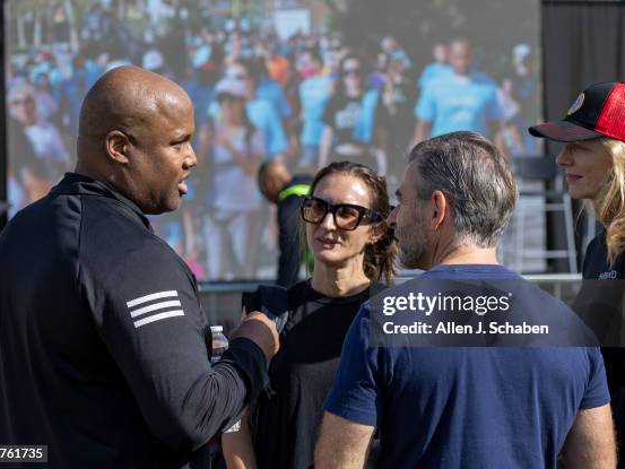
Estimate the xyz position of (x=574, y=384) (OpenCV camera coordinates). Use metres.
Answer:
(0.50, 0.29, 1.73)

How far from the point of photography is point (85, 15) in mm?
8839

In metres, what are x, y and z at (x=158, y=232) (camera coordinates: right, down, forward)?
(-1.51, -0.02, 8.90)

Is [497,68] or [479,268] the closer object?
[479,268]

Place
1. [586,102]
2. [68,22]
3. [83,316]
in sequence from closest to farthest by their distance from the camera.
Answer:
[83,316]
[586,102]
[68,22]

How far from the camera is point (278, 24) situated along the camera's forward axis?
8.94 meters

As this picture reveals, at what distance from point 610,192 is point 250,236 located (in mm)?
6791

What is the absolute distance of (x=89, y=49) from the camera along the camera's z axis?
8.85m

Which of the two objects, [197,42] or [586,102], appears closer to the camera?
[586,102]

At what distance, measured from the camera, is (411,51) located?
30.0 ft

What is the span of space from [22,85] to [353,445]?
802 cm

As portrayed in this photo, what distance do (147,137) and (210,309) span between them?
5591 millimetres

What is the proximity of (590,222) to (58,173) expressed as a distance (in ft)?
17.3

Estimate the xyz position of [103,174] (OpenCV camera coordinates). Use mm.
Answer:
(-421, -121, 1819)

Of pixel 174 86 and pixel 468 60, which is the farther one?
pixel 468 60

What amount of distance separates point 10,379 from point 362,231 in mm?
1223

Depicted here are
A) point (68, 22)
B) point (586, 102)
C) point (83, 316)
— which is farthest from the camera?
point (68, 22)

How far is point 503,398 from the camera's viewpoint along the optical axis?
1.68m

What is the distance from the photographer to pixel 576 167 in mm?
2475

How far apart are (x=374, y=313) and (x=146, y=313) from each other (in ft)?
1.36

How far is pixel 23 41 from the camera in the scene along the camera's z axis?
8.88 meters

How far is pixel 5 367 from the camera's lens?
177 cm

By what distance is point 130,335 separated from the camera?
1.62 m
